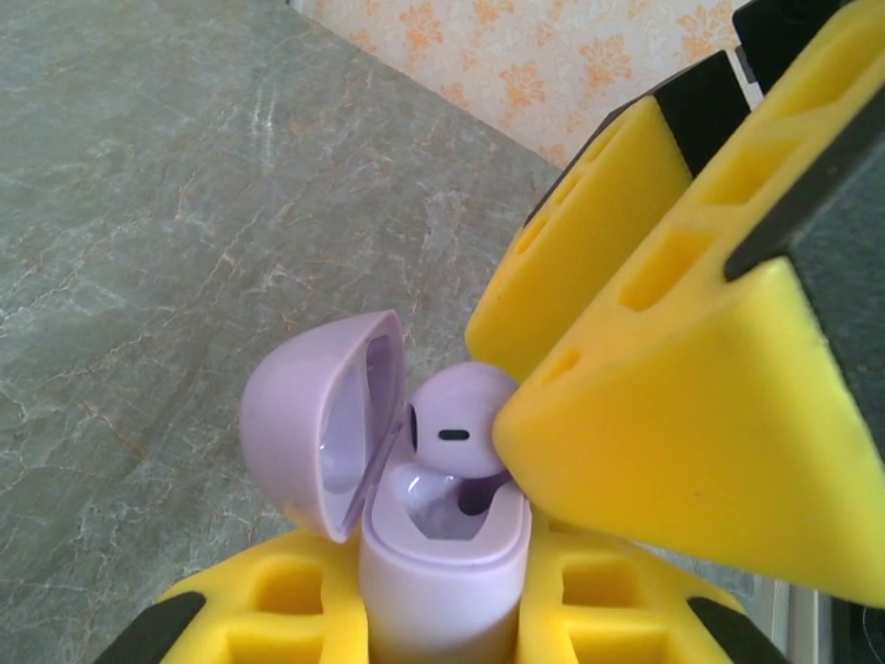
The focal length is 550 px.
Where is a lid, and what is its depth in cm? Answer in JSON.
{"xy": [321, 408], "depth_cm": 5.9}
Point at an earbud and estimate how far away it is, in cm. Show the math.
Location: (457, 407)
Edge pixels: (409, 412), (492, 423)
Size in the image = √((492 − 409)² + (423 − 412)²) = 84 px
True size ≈ 1.1 cm
Depth = focal length × true size ÷ size in the image = 550 × 1.1 ÷ 84 = 7.2 cm
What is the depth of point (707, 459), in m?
0.052
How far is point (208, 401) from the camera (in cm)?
26.8
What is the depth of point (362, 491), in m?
0.070
